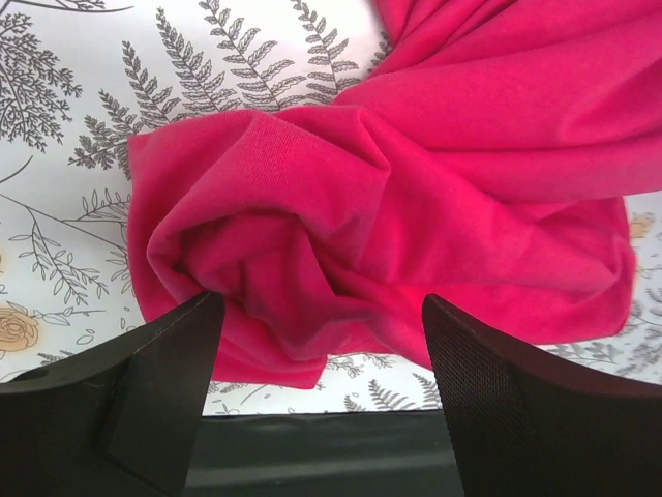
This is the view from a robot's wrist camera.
The distance from the bunched cloth at [393, 207] to the point at [280, 168] is 0.051 m.
Measured from the camera, the point at [87, 195] is 0.174 m away.
The point at [501, 427] has a depth from the camera of 0.082 m.
